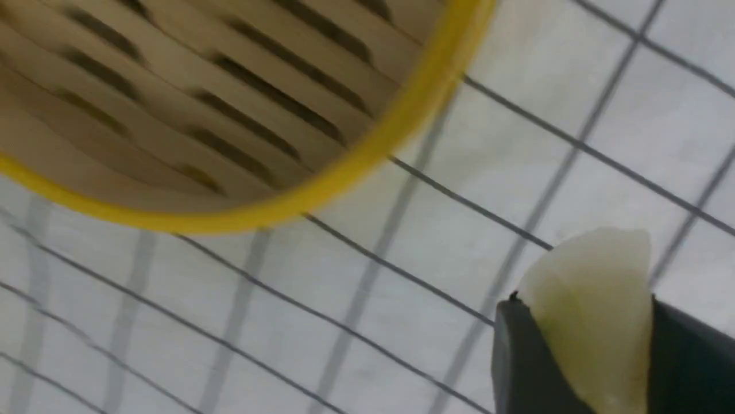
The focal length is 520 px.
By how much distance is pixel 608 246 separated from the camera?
206mm

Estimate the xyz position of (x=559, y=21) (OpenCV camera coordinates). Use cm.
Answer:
(6.6, -7.1, 19.0)

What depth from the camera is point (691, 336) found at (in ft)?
0.30

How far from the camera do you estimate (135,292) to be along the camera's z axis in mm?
269

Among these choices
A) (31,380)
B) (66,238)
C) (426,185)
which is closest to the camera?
(426,185)

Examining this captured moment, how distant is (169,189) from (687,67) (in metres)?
0.20

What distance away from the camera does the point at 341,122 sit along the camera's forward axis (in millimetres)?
198

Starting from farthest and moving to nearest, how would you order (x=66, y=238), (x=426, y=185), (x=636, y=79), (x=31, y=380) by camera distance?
(x=31, y=380), (x=66, y=238), (x=426, y=185), (x=636, y=79)

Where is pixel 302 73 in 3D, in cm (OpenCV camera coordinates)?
(-2.9, -5.4, 19.8)

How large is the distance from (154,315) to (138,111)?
10.9 centimetres

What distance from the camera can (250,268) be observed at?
0.25m

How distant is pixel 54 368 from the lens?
0.30 metres

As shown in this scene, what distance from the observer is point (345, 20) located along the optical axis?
0.19 m

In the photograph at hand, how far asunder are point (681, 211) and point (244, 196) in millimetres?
171

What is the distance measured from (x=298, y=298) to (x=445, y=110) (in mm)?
111

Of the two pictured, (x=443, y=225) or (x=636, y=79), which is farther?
(x=443, y=225)

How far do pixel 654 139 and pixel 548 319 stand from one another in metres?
0.12

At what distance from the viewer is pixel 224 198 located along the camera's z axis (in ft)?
0.70

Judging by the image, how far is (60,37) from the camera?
0.700 feet

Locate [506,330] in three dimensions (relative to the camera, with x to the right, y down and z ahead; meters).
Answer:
(0.024, 0.022, 0.099)

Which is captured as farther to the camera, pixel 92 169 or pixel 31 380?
pixel 31 380

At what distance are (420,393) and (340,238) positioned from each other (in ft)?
0.27

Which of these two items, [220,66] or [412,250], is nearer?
[220,66]
